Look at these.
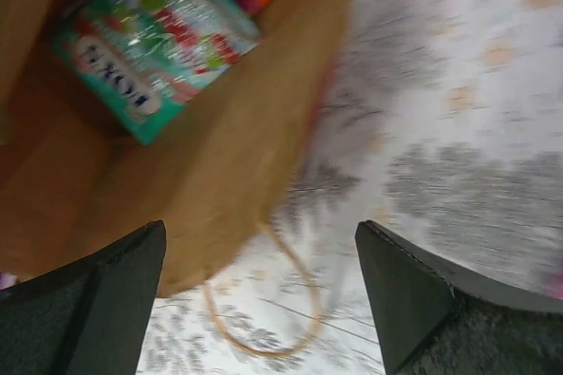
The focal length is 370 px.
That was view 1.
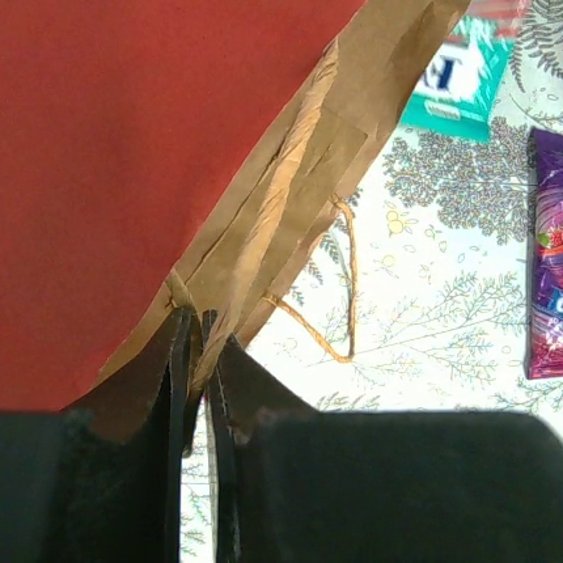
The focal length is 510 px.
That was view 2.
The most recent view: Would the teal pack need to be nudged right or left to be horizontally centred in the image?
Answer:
left
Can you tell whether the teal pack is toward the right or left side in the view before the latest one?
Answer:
left
